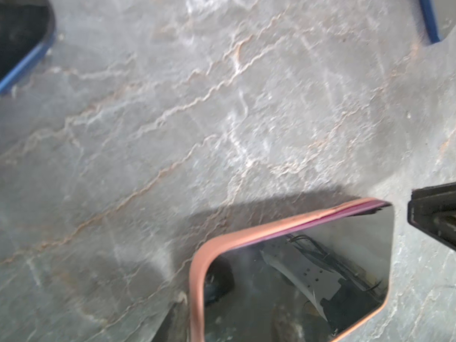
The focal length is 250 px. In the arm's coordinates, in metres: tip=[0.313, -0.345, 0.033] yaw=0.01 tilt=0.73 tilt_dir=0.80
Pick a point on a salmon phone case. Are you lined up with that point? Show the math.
Salmon phone case: pixel (230, 242)
Going straight down, the gripper lands at: (212, 303)
Offset right in the picture ≈ 0.008 m
Offset up in the picture ≈ 0.023 m
Picture right, in the arm's axes = (cos(yaw), sin(yaw)) = (cos(0.01), sin(0.01)) = (1.000, 0.010)
Picture up, in the arm's axes = (-sin(yaw), cos(yaw)) = (-0.010, 1.000)
Move = offset right × picture right + offset up × picture up = 0.008 × (1.000, 0.010) + 0.023 × (-0.010, 1.000) = (0.008, 0.023) m
New position = tip + move = (0.313, -0.345) + (0.008, 0.023) = (0.321, -0.322) m
Distance to move = √(0.008² + 0.023²) = 0.024 m
Lined up (within 0.02 m)? 0.024 ≥ 0.02, so no
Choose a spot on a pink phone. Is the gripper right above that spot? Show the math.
Pink phone: pixel (312, 262)
Going straight down, the gripper lands at: (212, 303)
Offset right in the picture ≈ 0.061 m
Offset up in the picture ≈ 0.005 m
Picture right, in the arm's axes = (cos(yaw), sin(yaw)) = (cos(0.01), sin(0.01)) = (1.000, 0.010)
Picture up, in the arm's axes = (-sin(yaw), cos(yaw)) = (-0.010, 1.000)
Move = offset right × picture right + offset up × picture up = 0.061 × (1.000, 0.010) + 0.005 × (-0.010, 1.000) = (0.061, 0.006) m
New position = tip + move = (0.313, -0.345) + (0.061, 0.006) = (0.374, -0.339) m
Distance to move = √(0.061² + 0.006²) = 0.061 m
Lined up (within 0.02 m)? 0.061 ≥ 0.02, so no
